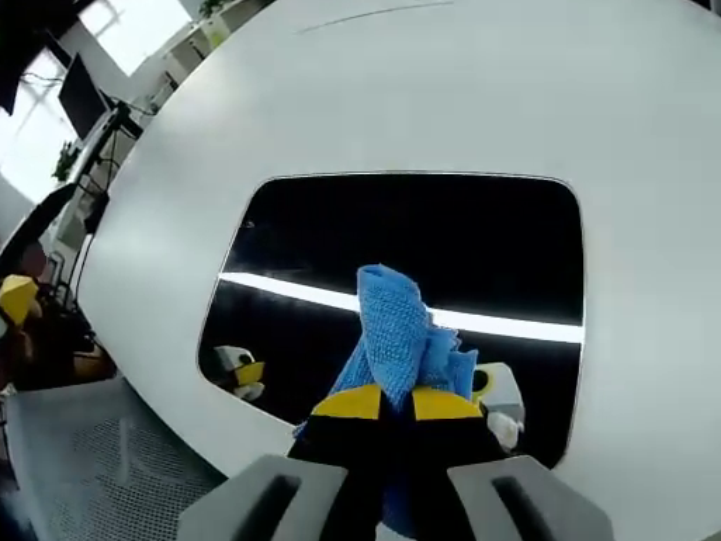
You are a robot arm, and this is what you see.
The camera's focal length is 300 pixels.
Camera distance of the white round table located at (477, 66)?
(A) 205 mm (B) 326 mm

(A) 205 mm

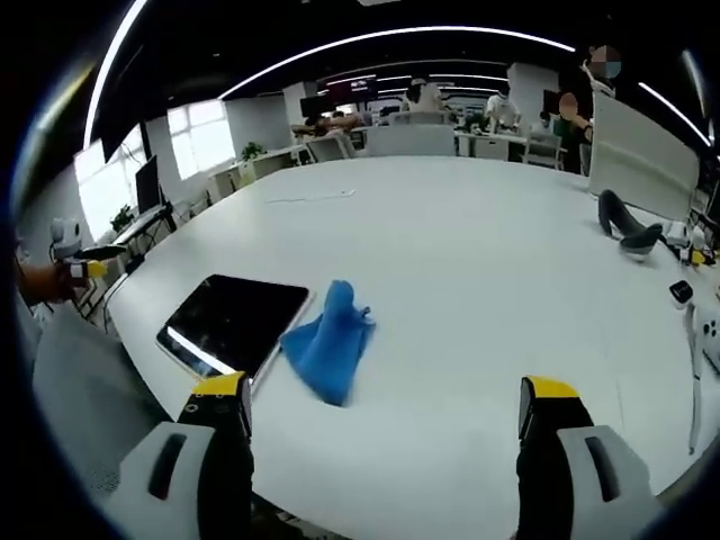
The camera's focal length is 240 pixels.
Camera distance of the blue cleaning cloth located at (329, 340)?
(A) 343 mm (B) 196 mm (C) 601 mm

(B) 196 mm

